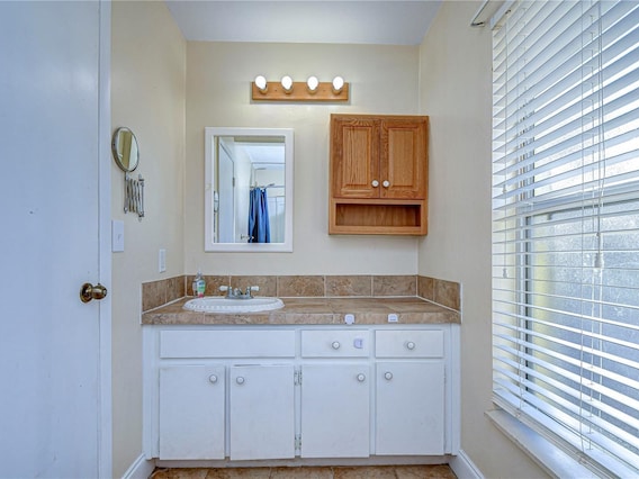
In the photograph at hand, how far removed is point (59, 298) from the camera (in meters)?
1.11

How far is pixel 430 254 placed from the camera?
209 centimetres

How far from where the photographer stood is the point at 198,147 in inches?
89.3

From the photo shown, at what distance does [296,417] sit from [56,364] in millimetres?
1069

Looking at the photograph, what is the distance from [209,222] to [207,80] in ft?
3.05

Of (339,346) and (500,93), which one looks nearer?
(500,93)

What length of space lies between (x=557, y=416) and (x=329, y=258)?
1450 mm

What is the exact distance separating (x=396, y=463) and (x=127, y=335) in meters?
1.48

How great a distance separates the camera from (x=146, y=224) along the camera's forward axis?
5.61 feet

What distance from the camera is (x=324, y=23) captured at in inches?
82.3

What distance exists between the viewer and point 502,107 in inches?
54.9

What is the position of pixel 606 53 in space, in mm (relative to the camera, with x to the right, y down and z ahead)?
(752, -487, 901)

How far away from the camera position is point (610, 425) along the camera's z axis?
0.91 metres

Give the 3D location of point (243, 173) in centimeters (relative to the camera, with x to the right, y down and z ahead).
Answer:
(-49, -43, 225)

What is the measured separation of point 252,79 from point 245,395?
191 cm

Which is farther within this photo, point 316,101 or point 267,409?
point 316,101

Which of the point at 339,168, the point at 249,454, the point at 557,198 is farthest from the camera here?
the point at 339,168

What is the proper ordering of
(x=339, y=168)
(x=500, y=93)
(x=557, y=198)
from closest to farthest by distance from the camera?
(x=557, y=198) → (x=500, y=93) → (x=339, y=168)

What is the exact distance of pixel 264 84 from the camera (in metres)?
2.22

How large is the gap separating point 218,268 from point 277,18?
156 centimetres

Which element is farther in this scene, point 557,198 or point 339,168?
point 339,168

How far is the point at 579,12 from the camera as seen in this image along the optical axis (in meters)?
1.00

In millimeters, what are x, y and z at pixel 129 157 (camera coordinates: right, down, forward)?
(-826, -356, 1516)
